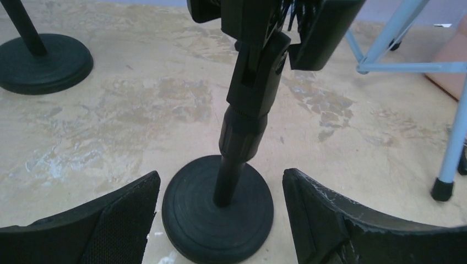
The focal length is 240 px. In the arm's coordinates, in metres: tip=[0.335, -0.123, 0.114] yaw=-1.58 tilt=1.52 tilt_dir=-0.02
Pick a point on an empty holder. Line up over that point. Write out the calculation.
Empty holder: pixel (217, 212)
Where the gripper would land: (224, 174)
Gap right in the picture: about 0.003 m
Gap up in the picture: about 0.009 m (measured in the arm's xy plane; from this camera angle, the point appears below the landing spot)
Picture right, in the arm's axes = (cos(yaw), sin(yaw)) = (cos(-1.58), sin(-1.58)) = (-0.009, -1.000)
Picture up, in the arm's axes = (-sin(yaw), cos(yaw)) = (1.000, -0.009)
Move = gap right * picture right + gap up * picture up = 0.003 * (-0.009, -1.000) + 0.009 * (1.000, -0.009) = (0.009, -0.003) m
Goal = tip + move = (0.335, -0.123) + (0.009, -0.003) = (0.344, -0.126) m
Distance to move = sqrt(0.009^2 + (-0.003)^2) = 0.009 m
Lined up before the move (within 0.02 m)? 0.009 < 0.02, so yes
